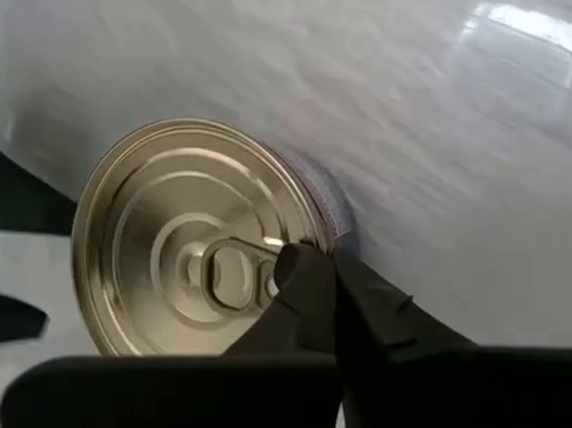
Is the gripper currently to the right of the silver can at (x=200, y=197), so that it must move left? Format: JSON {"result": true}
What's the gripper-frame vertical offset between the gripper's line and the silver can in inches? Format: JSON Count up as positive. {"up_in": 0.4}
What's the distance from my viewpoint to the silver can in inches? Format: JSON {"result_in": 4.9}
